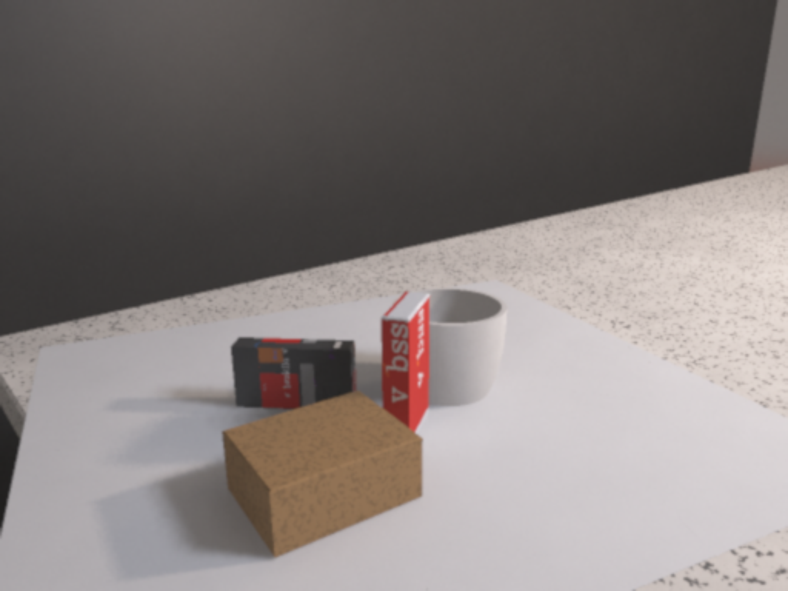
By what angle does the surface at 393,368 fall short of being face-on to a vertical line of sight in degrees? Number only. 90
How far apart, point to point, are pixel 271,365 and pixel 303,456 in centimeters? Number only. 10
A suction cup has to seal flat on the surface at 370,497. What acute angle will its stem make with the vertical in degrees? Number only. 90
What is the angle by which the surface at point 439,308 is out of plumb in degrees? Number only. 2
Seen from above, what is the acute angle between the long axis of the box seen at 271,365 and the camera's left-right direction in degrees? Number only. 5
